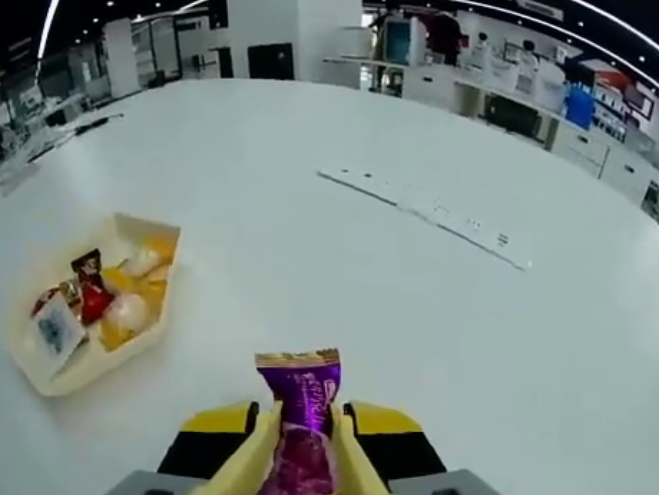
Input: What distance separates point column 294, row 32 from the camera? Answer in a sentence.
Output: I'd estimate 2.27 m.
Input: Would you say point column 470, row 378 or point column 182, row 52 is farther from the camera? Answer in a sentence.
Output: I'd go with point column 182, row 52.
Input: Along the viewing direction, how far away is point column 185, row 434? Tell me briefly.
Output: 0.07 m, roughly.
